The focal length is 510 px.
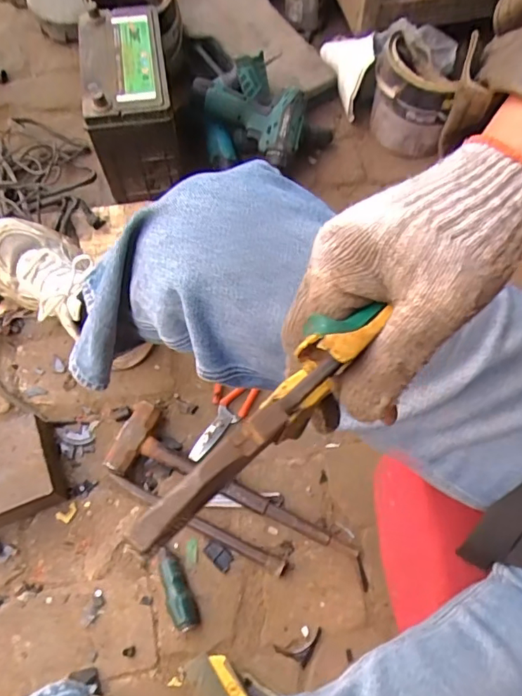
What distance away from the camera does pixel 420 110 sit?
811mm

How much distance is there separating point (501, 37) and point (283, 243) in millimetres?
157

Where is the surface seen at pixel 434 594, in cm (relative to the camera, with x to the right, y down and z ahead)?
(17.5, 24.8, 50.8)

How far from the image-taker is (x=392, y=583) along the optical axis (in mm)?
580

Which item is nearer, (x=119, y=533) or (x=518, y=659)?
(x=518, y=659)

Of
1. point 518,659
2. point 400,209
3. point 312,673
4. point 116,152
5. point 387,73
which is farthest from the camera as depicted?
point 387,73

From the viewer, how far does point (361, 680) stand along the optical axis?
30.3cm

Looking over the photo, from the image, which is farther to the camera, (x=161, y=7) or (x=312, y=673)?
(x=161, y=7)

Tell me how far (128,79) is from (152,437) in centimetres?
47.9

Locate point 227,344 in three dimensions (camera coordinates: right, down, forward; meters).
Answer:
(-0.024, -0.002, 0.380)

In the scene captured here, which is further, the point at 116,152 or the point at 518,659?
the point at 116,152

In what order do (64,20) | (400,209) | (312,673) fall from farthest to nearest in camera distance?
(64,20) > (312,673) > (400,209)

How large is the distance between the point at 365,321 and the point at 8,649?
26.02 inches

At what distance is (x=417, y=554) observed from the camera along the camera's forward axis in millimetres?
537

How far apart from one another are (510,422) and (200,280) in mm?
255

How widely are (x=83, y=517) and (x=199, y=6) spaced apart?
0.851 metres

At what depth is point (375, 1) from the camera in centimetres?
78.9

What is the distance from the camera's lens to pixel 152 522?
0.567 ft

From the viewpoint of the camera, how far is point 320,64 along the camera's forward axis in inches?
35.00

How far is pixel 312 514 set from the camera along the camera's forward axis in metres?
0.690

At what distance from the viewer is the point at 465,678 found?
30.2 centimetres

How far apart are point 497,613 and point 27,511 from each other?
575 millimetres

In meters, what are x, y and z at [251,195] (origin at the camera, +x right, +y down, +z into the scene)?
(-0.006, -0.099, 0.337)
